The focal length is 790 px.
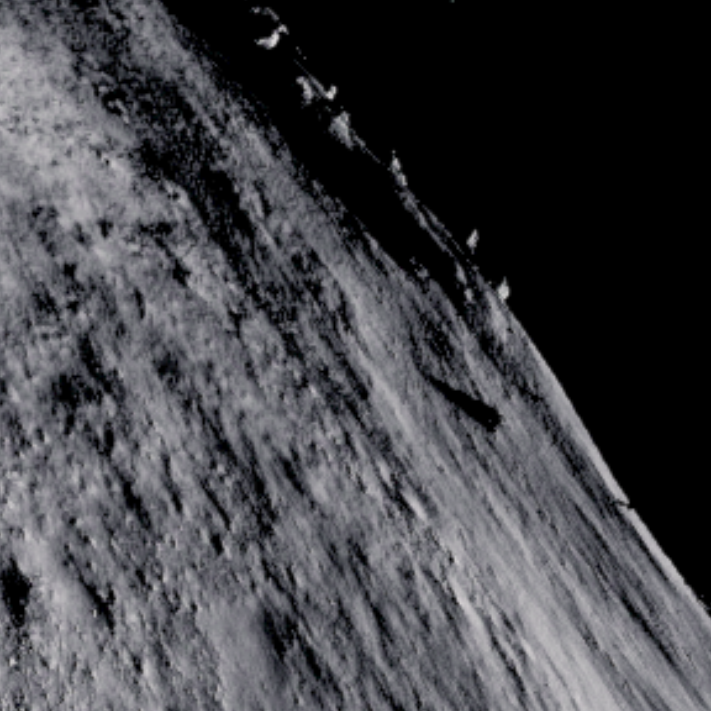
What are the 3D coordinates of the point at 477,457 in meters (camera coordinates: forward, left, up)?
(37.05, -5.45, -4.65)

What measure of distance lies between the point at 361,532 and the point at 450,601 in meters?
3.21

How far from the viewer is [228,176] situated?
111 feet

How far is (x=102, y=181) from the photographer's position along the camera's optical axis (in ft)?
66.0

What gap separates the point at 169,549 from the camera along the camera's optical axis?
9372 mm

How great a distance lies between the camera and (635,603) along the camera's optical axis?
4556 cm

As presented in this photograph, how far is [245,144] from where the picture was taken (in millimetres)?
41957

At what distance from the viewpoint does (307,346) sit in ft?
84.6

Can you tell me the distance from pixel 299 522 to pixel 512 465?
30.1m

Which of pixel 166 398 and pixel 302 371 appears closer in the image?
pixel 166 398

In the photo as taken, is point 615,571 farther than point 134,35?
Yes

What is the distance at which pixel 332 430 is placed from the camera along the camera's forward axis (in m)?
20.4

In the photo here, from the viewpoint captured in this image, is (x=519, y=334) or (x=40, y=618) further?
(x=519, y=334)

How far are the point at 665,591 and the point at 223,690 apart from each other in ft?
186

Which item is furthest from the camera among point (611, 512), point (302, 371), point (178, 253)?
point (611, 512)

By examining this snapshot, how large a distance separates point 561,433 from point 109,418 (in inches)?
2379

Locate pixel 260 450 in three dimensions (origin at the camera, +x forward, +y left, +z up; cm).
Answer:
(1502, 186, -180)

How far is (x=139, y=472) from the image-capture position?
10.2 m

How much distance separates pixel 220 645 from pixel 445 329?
46.6m

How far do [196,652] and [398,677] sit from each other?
514cm

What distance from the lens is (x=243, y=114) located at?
48191 mm

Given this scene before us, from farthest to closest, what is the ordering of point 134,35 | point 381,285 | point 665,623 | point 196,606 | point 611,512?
point 611,512
point 665,623
point 381,285
point 134,35
point 196,606

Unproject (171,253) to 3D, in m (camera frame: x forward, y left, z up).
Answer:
(20.54, 4.93, 2.74)
